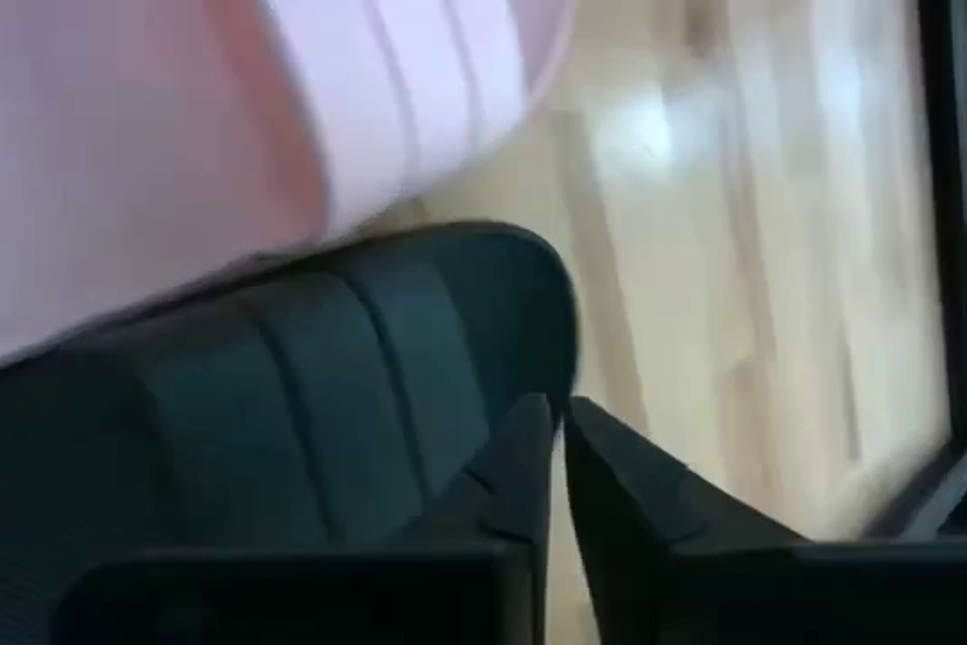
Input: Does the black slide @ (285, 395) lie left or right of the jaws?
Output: Left.
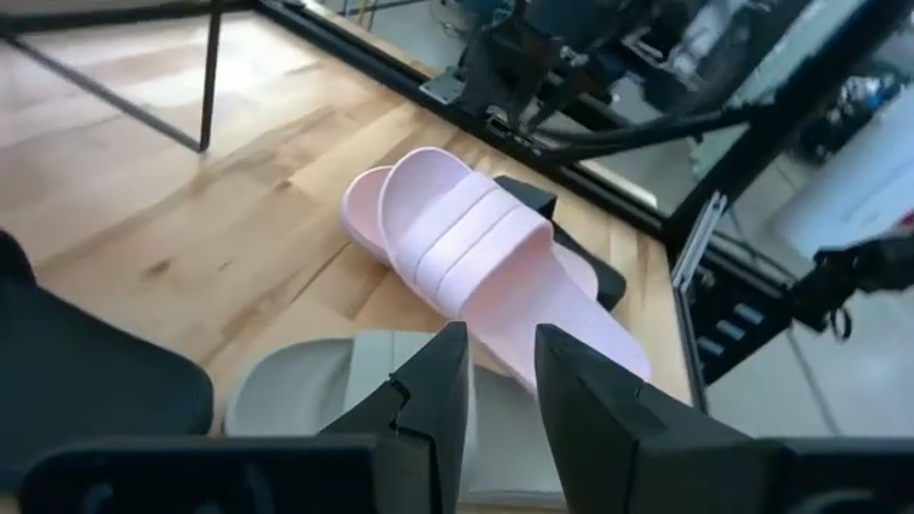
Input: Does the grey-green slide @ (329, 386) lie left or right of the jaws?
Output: Left.
